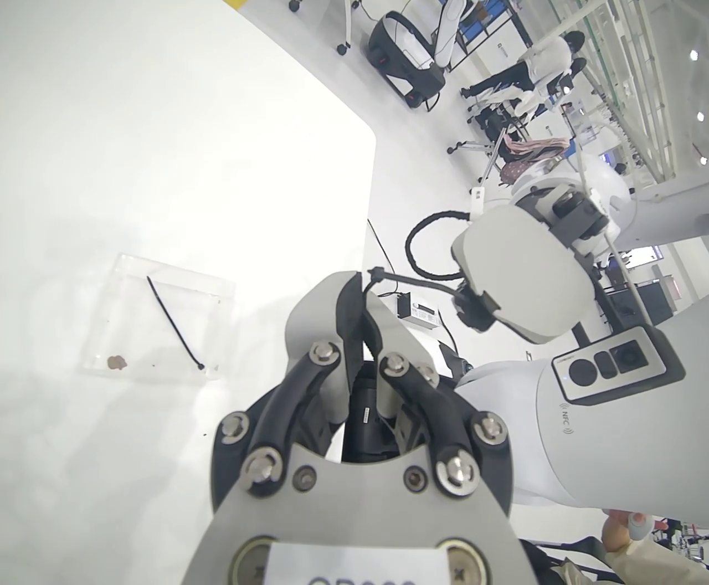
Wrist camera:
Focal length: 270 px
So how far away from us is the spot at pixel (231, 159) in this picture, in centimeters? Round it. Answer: Roughly 34 centimeters.
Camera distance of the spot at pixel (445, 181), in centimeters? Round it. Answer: 242 centimeters.
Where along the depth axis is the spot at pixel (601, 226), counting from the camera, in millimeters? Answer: It's about 113 millimeters away.
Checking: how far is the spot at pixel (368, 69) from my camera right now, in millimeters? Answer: Its depth is about 2094 millimeters.
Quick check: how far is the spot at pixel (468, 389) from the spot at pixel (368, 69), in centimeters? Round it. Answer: About 257 centimeters apart.
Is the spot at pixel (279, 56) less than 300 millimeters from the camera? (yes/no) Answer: No
